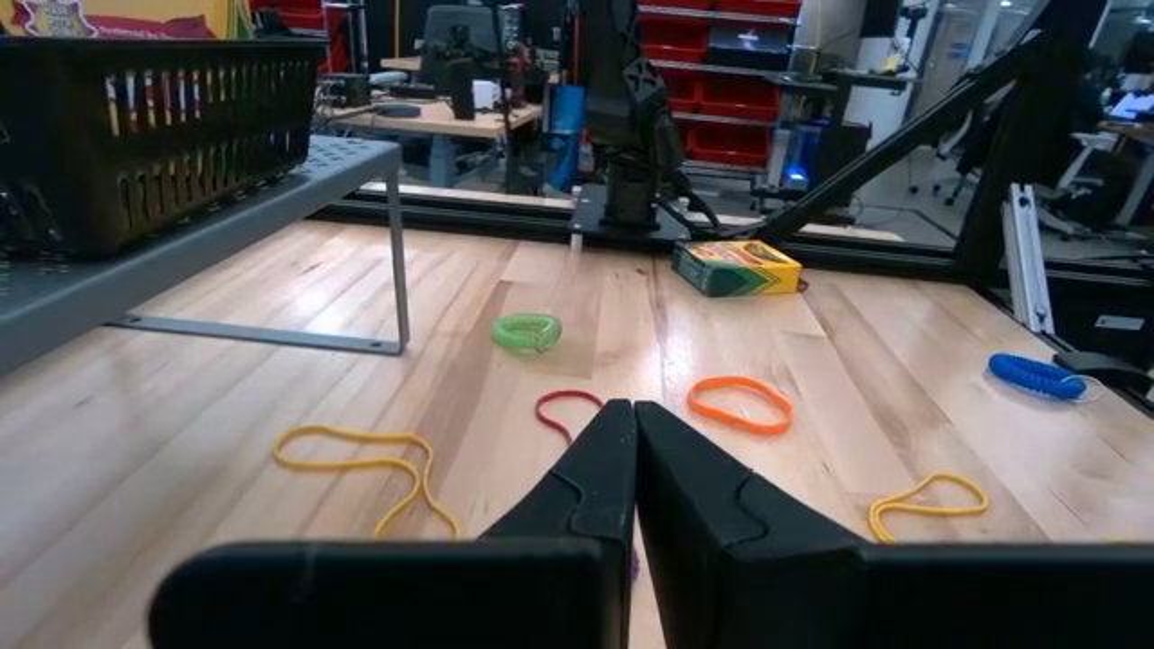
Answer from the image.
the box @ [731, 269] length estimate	4.4 in
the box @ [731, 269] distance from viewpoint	20.5 in
